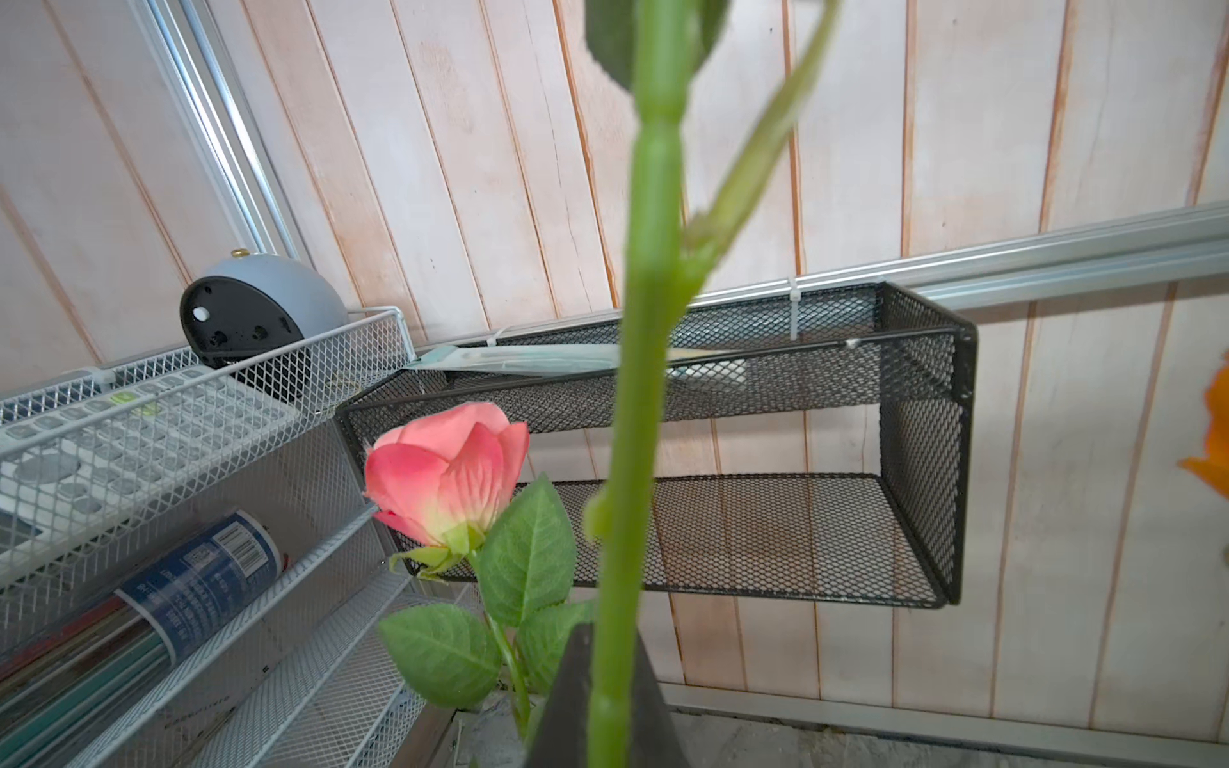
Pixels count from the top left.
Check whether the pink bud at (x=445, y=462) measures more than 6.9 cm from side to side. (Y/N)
N
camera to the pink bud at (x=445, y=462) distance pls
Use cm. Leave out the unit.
16.6
